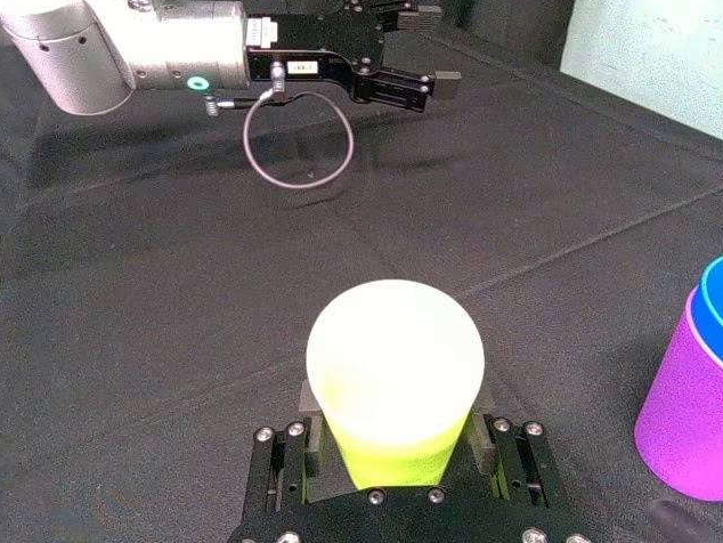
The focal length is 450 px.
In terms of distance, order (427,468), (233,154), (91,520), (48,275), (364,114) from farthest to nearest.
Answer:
(364,114), (233,154), (48,275), (91,520), (427,468)

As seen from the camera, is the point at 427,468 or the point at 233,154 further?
the point at 233,154

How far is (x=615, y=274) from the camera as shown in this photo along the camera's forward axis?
28.8 cm

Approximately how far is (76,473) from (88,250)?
18.2 cm

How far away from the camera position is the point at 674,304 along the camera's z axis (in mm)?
266

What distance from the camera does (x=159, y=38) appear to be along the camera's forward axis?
0.29m

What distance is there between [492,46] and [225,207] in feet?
1.57

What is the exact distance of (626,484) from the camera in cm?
19.1

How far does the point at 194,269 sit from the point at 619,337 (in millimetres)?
271

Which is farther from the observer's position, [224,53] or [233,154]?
[233,154]

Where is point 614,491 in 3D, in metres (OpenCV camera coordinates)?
(0.109, 0.095, 0.190)

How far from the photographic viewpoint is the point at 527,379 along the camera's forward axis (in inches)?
9.20

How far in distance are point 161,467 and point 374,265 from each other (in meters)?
0.17

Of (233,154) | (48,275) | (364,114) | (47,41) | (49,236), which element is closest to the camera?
(47,41)

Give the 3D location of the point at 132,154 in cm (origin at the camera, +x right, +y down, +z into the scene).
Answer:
(-22.6, -11.6, 44.5)

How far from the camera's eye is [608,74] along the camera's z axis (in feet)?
2.61

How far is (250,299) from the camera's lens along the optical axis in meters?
0.29

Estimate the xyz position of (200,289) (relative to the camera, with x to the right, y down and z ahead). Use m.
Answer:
(-0.107, 0.012, 0.298)

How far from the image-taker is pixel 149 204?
0.38 m

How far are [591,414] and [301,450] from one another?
14.9 cm

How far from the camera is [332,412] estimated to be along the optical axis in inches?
5.89

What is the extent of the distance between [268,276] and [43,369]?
0.454 ft

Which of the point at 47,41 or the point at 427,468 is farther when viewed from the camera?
the point at 47,41
